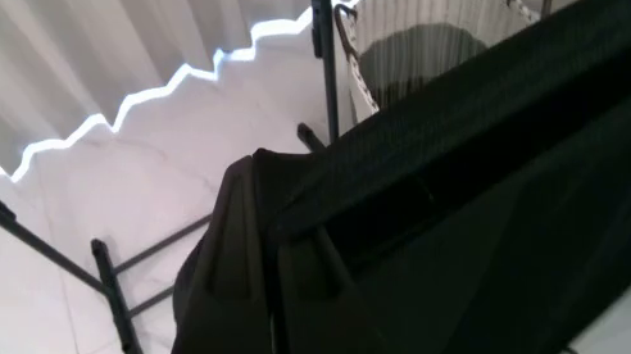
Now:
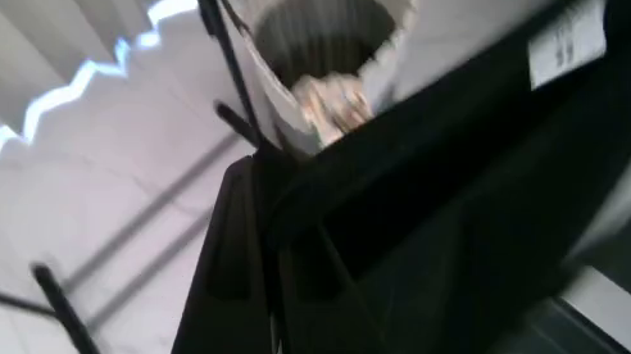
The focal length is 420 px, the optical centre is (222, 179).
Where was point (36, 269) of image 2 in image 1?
[95, 245]
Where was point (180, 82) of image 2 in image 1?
[267, 100]
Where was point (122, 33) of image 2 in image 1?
[223, 45]
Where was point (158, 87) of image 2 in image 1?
[245, 101]
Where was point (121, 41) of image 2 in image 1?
[219, 51]
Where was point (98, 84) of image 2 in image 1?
[189, 86]
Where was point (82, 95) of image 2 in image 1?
[173, 93]
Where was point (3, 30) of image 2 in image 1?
[119, 20]
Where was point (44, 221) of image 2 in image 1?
[113, 203]
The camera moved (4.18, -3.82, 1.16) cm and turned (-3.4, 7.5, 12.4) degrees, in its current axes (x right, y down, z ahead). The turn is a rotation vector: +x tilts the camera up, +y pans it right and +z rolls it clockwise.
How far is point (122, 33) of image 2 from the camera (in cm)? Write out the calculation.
In image 1: (223, 45)
Lens distortion: small
Corrected for the turn = (223, 45) rotated by (3.4, -7.5, -12.4) degrees = (135, 24)
Parallax in x = 135 − 122 = 13 px
Pixels from centre = 135 − 222 = -87 px
Depth = (focal length × move right − pixels from centre × move ahead) / parallax = (420 × 4.18 − (-87) × 1.16) / 13 = (1755.6 − (-100.92)) / 13 = 1856.52 / 13 = 142.8 cm
